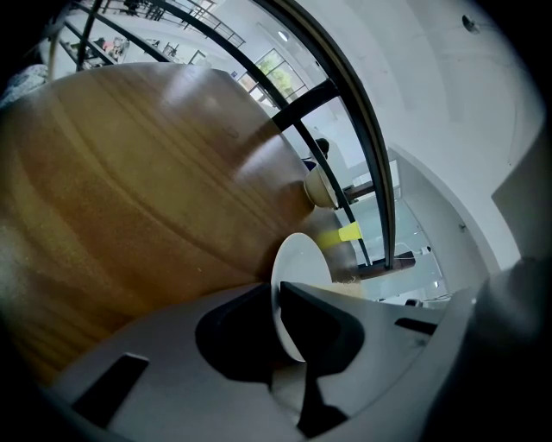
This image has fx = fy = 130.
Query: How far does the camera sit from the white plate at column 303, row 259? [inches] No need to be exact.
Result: 6 inches
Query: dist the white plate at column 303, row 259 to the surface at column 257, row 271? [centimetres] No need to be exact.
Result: 7 centimetres
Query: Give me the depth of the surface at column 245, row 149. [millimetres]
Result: 156 millimetres
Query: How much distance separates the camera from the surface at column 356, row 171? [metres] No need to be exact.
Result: 2.85 metres
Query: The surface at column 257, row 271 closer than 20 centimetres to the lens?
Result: Yes
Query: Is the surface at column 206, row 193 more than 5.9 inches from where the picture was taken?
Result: No
